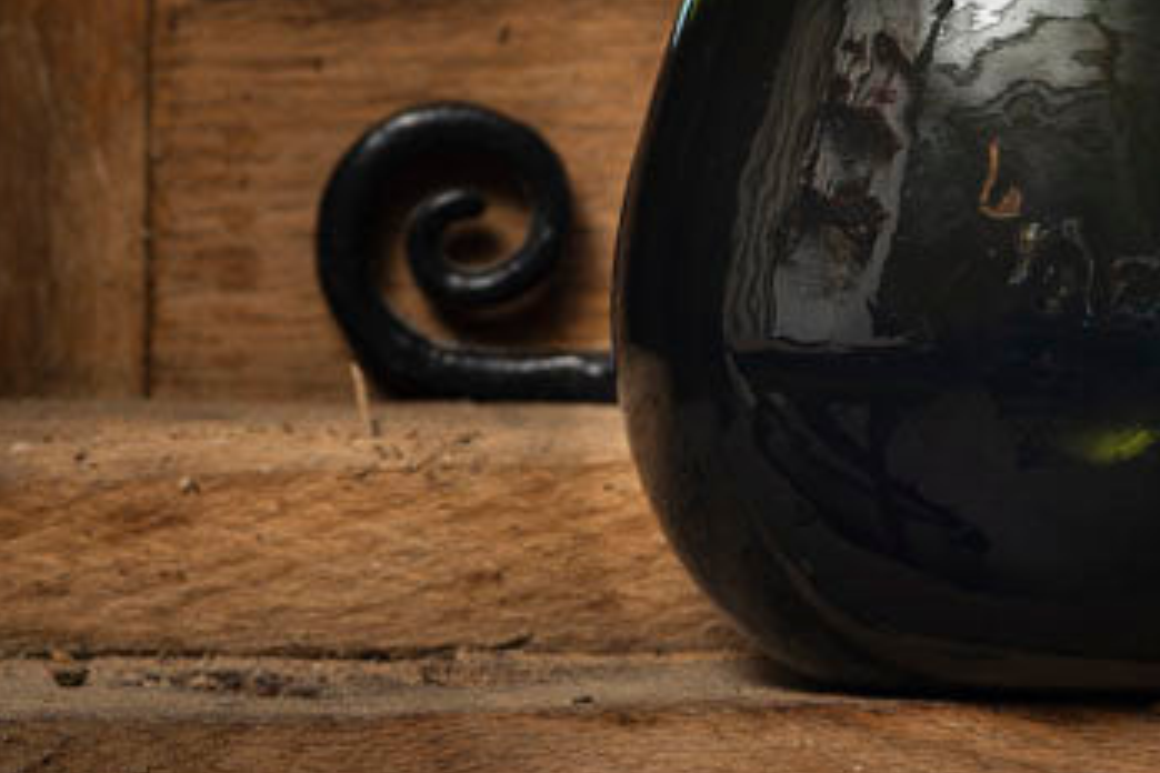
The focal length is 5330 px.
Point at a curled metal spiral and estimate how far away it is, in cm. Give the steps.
Location: (431, 261)
Endpoints: (398, 114), (501, 398)
Size in pixels = sqrt((501 - 398)^2 + (398 - 114)^2) = 302 px
Real size: about 4.2 cm
Depth = focal length * real size / size in pixels = 5330 * 4.2 / 302 = 74.1 cm
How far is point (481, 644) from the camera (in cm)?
71.8
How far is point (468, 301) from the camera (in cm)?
75.2
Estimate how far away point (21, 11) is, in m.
0.756
